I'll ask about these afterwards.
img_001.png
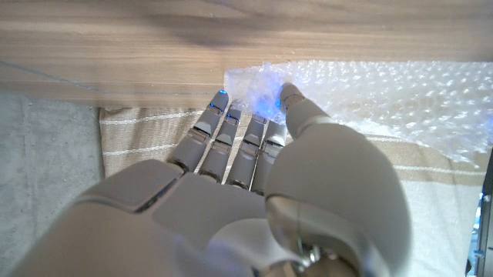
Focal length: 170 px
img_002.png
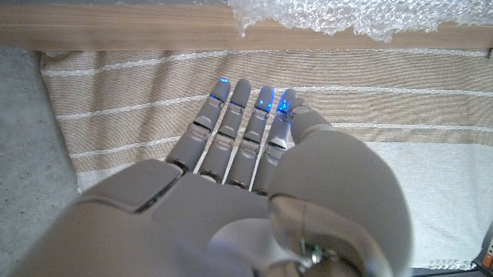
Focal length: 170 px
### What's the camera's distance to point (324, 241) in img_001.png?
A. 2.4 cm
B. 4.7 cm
B. 4.7 cm

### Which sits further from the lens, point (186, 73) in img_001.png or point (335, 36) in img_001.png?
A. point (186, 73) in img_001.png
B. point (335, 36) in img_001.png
A. point (186, 73) in img_001.png

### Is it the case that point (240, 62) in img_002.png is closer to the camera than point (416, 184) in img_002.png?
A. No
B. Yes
B. Yes

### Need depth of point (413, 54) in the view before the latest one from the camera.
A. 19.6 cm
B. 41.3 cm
A. 19.6 cm

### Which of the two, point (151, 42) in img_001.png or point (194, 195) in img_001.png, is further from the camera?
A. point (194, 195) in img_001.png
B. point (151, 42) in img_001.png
B. point (151, 42) in img_001.png

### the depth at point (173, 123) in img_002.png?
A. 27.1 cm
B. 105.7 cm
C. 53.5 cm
C. 53.5 cm

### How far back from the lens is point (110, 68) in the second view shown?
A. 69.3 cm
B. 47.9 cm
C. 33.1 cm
B. 47.9 cm

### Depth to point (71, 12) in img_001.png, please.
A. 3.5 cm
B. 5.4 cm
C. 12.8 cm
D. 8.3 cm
C. 12.8 cm

